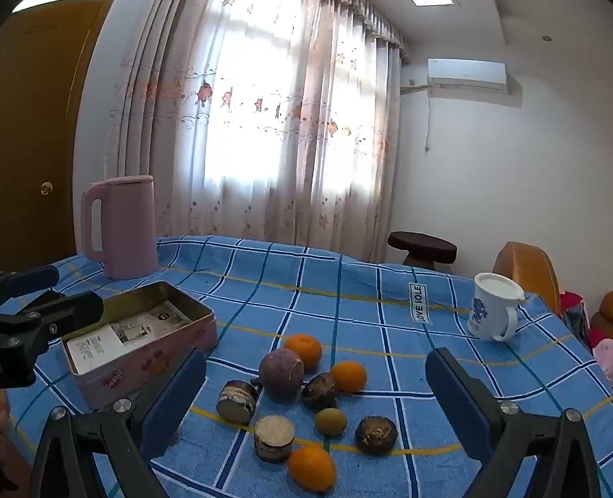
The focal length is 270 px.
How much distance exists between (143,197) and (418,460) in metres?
0.617

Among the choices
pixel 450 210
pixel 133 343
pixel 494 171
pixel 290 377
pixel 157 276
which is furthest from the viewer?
pixel 450 210

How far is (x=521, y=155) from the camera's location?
1.689 m

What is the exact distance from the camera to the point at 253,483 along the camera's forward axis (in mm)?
143

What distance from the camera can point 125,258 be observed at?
47.0 centimetres

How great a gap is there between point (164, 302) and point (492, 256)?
251.6 centimetres

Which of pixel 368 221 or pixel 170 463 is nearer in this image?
pixel 170 463

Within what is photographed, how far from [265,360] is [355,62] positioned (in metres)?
2.245

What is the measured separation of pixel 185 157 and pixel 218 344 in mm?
1046

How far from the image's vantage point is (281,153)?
4.936 ft

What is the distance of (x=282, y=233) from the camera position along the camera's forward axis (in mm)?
1613

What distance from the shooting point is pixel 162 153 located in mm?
1000

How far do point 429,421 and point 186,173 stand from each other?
1.255m

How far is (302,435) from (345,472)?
55mm

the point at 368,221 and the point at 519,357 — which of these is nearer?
the point at 519,357

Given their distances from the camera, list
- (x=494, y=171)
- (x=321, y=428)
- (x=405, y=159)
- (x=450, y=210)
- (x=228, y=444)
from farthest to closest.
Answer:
(x=405, y=159) > (x=450, y=210) > (x=494, y=171) > (x=321, y=428) > (x=228, y=444)

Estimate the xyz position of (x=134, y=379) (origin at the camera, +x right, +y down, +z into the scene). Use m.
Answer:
(-0.184, 0.132, 0.214)

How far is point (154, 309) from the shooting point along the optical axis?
0.374 m

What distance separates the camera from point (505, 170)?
1828 mm

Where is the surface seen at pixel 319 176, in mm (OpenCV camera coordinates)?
(86, -491, 1758)

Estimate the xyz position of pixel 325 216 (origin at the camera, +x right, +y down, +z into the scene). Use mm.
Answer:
(138, -233, 1925)

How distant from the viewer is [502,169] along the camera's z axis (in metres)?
1.842

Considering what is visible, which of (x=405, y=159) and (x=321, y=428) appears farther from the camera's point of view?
(x=405, y=159)
